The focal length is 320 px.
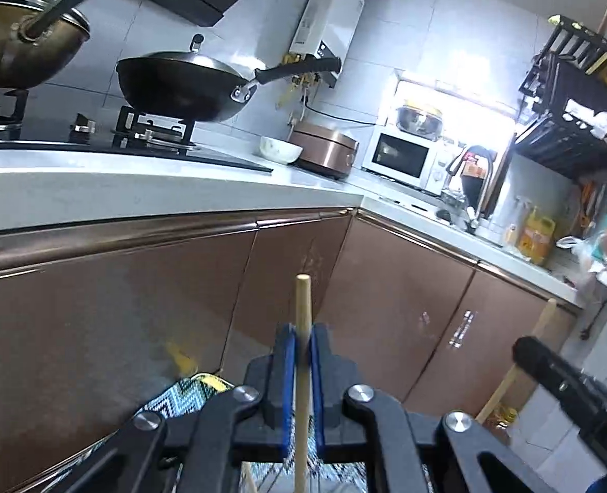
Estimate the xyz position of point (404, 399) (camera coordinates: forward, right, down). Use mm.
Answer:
(1053, 381, 576)

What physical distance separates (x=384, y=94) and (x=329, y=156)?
1.669 ft

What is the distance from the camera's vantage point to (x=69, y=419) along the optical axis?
259 millimetres

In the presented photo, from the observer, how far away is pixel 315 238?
0.803 m

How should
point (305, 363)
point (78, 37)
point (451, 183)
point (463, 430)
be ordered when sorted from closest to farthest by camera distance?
point (463, 430) → point (305, 363) → point (78, 37) → point (451, 183)

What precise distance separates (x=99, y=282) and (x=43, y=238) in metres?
0.083

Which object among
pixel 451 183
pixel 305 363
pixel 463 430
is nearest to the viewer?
pixel 463 430

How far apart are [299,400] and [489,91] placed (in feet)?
5.584

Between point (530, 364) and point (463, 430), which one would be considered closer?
point (463, 430)

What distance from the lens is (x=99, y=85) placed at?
0.615 m

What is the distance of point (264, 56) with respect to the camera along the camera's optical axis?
1129mm

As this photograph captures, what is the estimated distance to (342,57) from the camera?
4.509 feet

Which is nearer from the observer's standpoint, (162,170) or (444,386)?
(162,170)

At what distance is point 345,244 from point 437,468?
40.53 inches

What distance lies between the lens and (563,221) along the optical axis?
1080mm

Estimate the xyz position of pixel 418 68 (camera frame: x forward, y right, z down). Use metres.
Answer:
(1.385, 0.595, -0.925)

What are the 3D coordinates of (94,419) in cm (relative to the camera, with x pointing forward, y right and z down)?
(30.1, -27.2, 22.6)

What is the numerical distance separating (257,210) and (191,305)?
175 millimetres

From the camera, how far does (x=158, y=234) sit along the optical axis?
0.317 metres

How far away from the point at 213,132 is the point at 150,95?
1.974ft

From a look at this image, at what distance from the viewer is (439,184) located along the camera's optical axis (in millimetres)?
1372

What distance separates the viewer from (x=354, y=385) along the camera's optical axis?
0.083 meters

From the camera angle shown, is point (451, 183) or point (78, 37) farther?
point (451, 183)
